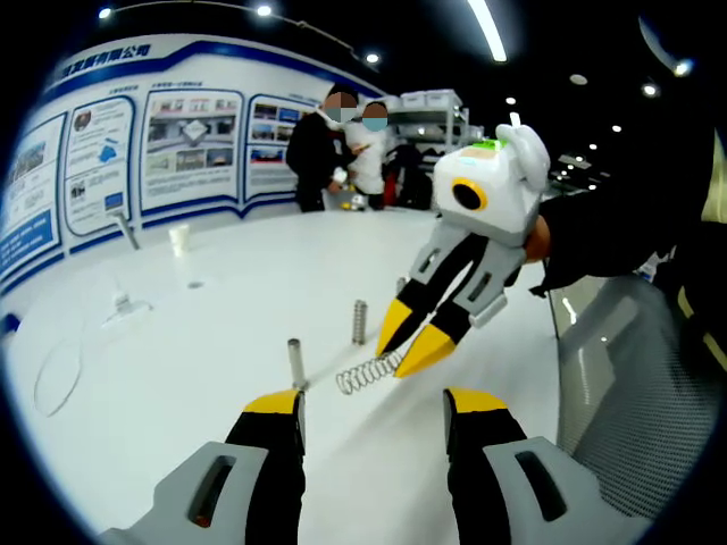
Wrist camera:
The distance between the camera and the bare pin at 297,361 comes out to 19.7 cm.
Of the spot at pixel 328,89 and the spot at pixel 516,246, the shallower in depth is the spot at pixel 516,246.
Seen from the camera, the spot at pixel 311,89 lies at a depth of 202.4 cm.
